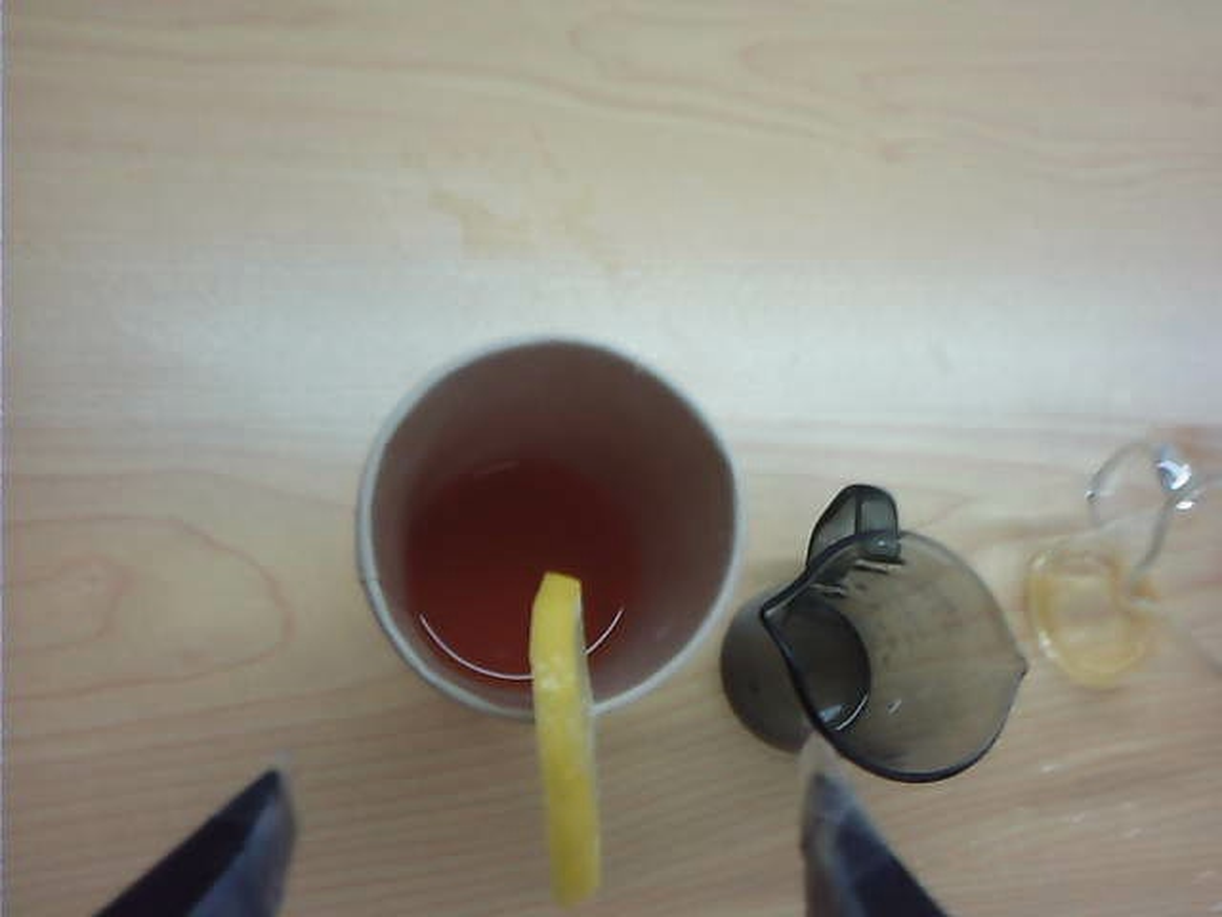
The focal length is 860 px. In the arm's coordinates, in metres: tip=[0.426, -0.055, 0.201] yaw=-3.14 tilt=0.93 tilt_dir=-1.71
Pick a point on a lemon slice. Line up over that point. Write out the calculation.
Lemon slice: pixel (558, 635)
Spot straight below the gripper: (483, 827)
Offset right in the picture ≈ 0.004 m
Offset up in the picture ≈ 0.026 m
Picture right, in the arm's axes = (cos(yaw), sin(yaw)) = (cos(-3.14), sin(-3.14)) = (-1.000, -0.002)
Picture up, in the arm's axes = (-sin(yaw), cos(yaw)) = (0.002, -1.000)
Move = offset right × picture right + offset up × picture up = 0.004 × (-1.000, -0.002) + 0.026 × (0.002, -1.000) = (-0.004, -0.026) m
Target = tip + move = (0.426, -0.055) + (-0.004, -0.026) = (0.422, -0.081) m
Distance to move = √((-0.004)² + (-0.026)²) = 0.026 m
Lined up before the move (within 0.02 m)? 0.026 ≥ 0.02, so no
